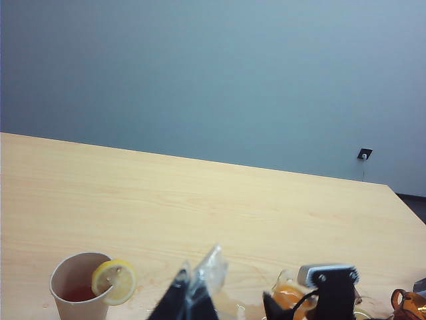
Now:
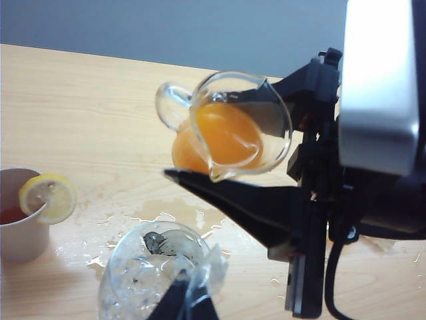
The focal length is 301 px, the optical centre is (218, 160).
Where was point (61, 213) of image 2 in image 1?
[123, 296]
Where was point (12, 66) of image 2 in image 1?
[91, 163]
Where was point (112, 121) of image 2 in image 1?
[167, 212]
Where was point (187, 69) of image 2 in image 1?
[233, 166]
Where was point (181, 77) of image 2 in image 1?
[227, 173]
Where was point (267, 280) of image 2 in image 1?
out of view
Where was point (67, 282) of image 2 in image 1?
out of view
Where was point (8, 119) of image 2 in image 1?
[84, 208]
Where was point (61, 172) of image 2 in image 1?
[121, 257]
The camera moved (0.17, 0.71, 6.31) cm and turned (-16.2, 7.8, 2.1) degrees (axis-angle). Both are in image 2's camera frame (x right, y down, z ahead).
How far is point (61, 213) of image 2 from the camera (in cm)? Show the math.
Same point in image 1: (123, 296)
Lens distortion: small
Without the rotation = (123, 296) rotated by (16.2, -7.8, -2.1) degrees = (89, 211)
Disparity in x = 89 - 61 = 28 px
Pixels from centre = 89 - 218 = -129 px
Depth = (focal length · move right - pixels from centre · move ahead) / disparity = (301 · 0.17 - (-129) · 6.31) / 28 = (51.17 - (-813.99)) / 28 = 865.16 / 28 = 30.9 cm
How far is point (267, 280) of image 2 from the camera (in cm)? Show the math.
Same point in image 1: out of view, so can't triangulate
Estimated depth ≈ 41.6 cm
